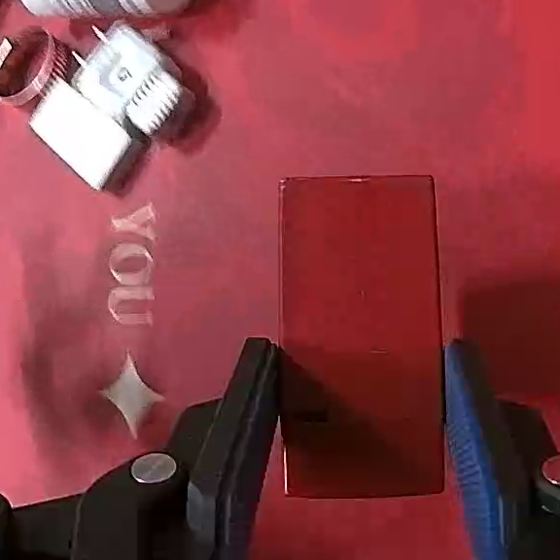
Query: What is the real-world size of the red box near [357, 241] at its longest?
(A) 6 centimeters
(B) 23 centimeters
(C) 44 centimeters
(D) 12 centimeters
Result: (A) 6 centimeters
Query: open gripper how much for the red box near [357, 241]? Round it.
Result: 3 centimeters
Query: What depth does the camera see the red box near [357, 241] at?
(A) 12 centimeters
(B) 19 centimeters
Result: (A) 12 centimeters
